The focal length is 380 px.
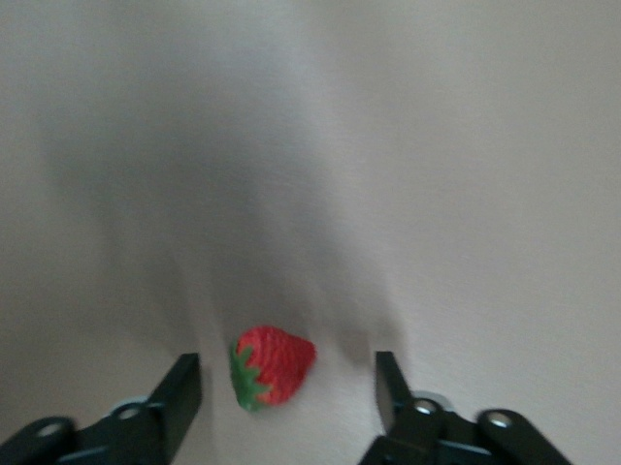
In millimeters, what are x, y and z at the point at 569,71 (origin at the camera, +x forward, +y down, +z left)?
(192, -84, -132)

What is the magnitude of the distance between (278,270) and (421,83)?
11.8cm

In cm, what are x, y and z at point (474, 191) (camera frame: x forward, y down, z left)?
(18.2, -2.1, -7.9)

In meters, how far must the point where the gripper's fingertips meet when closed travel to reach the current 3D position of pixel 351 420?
0.036

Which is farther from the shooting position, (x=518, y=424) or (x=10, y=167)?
(x=10, y=167)

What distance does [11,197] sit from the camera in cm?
17.8

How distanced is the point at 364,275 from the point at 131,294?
0.355ft

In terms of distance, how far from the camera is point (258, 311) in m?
0.172

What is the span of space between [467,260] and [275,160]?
104mm

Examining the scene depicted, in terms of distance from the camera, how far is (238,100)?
0.187 meters

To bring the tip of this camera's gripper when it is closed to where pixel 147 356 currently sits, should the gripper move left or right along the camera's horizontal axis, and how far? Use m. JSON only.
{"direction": "left", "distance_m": 0.064}

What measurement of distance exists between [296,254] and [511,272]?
0.102m

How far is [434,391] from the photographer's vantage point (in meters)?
0.169

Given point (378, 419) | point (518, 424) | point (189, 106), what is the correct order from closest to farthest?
point (518, 424)
point (378, 419)
point (189, 106)

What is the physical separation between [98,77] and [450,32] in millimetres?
182

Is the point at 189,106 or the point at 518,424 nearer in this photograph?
the point at 518,424

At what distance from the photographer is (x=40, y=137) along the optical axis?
18.3 centimetres

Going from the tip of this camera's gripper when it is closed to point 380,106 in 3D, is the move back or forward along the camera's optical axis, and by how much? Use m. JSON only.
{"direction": "forward", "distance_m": 0.024}

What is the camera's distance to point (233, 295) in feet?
0.567

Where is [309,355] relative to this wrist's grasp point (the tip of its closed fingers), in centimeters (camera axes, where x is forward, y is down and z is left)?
(0.3, -0.6, -0.9)

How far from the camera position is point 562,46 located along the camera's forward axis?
194 millimetres

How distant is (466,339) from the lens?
0.172 metres

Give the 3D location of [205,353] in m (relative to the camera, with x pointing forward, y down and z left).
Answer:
(0.169, 0.054, 0.049)

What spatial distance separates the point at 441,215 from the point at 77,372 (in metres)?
0.182

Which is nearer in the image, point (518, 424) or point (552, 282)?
point (518, 424)

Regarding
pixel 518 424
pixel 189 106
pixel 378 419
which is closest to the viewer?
pixel 518 424

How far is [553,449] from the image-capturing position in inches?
3.64
